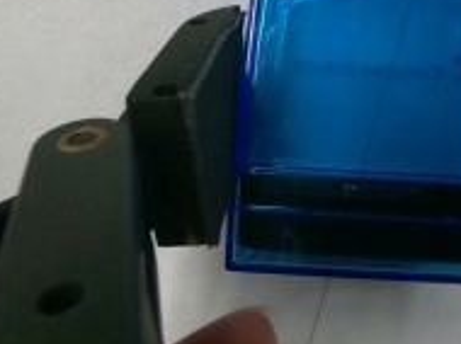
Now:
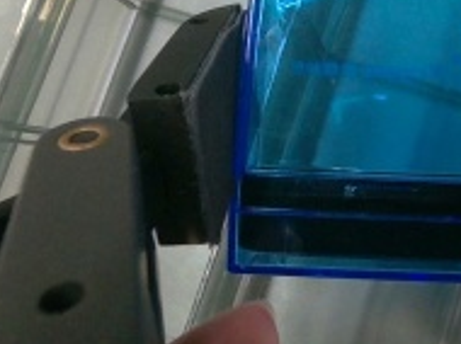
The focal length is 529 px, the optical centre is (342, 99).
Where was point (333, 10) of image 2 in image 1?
moved
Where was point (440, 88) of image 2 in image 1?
moved
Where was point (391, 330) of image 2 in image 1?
out of view
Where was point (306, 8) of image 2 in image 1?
moved
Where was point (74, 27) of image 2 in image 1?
out of view
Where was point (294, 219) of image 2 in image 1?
moved
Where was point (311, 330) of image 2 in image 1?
out of view
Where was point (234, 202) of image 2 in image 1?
on the gripper
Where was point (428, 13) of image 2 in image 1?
moved
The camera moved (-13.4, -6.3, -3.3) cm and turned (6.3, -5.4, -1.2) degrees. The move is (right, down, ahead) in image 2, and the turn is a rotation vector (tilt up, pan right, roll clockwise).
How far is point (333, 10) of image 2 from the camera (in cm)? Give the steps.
Same point in image 1: it moved, so can't triangulate
Depth by eye ≈ 9.1 cm
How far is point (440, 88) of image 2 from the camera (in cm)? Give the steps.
Same point in image 1: it moved, so can't triangulate
Depth by eye ≈ 8.8 cm
